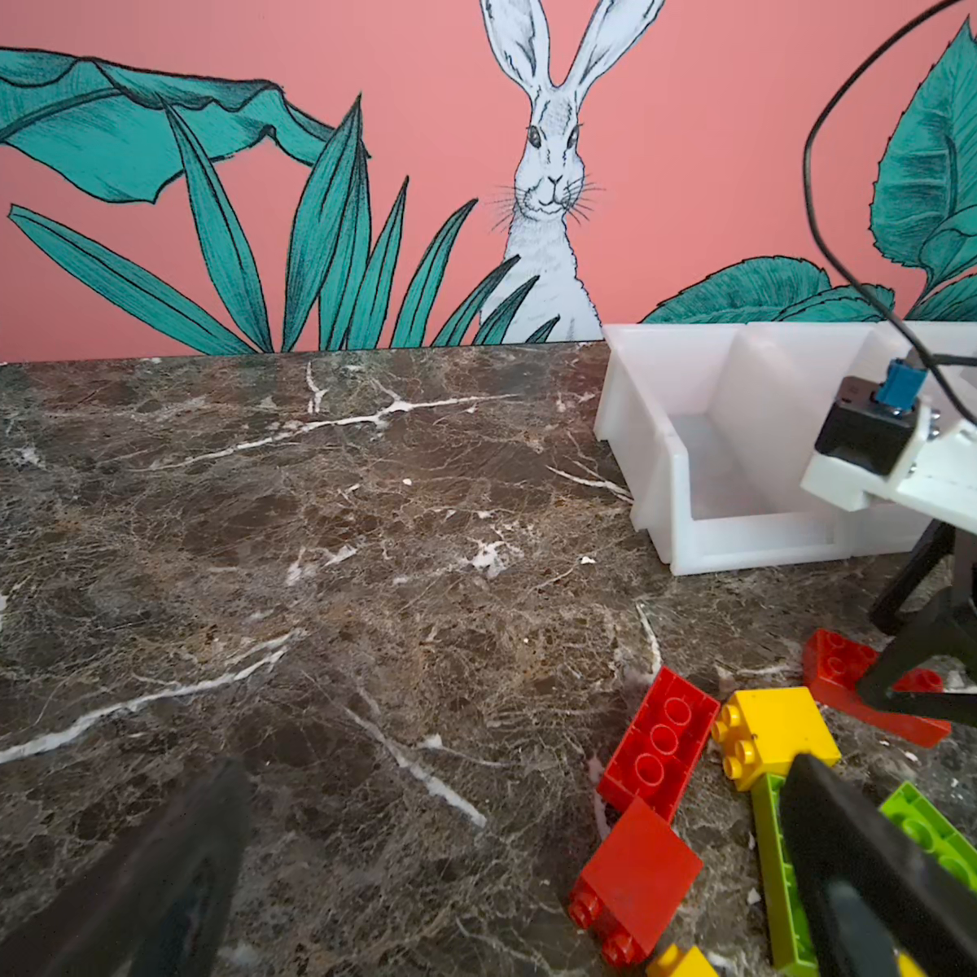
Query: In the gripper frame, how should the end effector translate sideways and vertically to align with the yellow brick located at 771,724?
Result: 0.122 m to the right, 0.125 m down
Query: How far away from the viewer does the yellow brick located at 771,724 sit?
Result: 0.255 m
